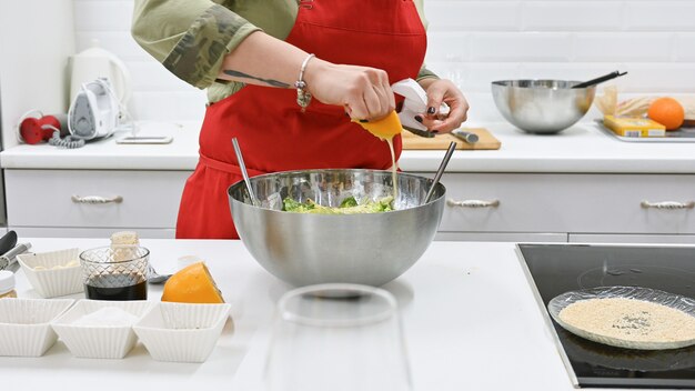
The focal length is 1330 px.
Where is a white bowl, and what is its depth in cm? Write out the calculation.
Pixel: (100, 328)
Opposite edges: (59, 336), (151, 306)
Size in pixels = √((151 - 59)² + (336 - 306)²) = 97 px
True size ≈ 10.3 cm
Depth = focal length · true size / size in pixels = 1330 · 10.3 / 97 = 141.2 cm
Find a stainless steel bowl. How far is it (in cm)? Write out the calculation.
Pixel: (334, 232)
Opposite edges: (234, 223), (436, 226)
Size in pixels = √((436 - 234)² + (226 - 223)²) = 202 px
True size ≈ 23.5 cm
Depth = focal length · true size / size in pixels = 1330 · 23.5 / 202 = 154.7 cm
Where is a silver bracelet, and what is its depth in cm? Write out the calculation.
Pixel: (302, 86)
Opposite edges: (302, 111), (306, 56)
Size in pixels = √((306 - 302)² + (111 - 56)²) = 55 px
True size ≈ 7.1 cm
Depth = focal length · true size / size in pixels = 1330 · 7.1 / 55 = 171.7 cm
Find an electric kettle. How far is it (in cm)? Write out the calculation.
Pixel: (99, 70)
Opposite edges: (70, 61), (130, 82)
Size in pixels = √((130 - 70)² + (82 - 61)²) = 64 px
True size ≈ 13.8 cm
Depth = focal length · true size / size in pixels = 1330 · 13.8 / 64 = 286.8 cm
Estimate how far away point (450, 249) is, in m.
1.81
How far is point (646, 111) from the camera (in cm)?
293.2
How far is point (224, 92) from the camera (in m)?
1.97
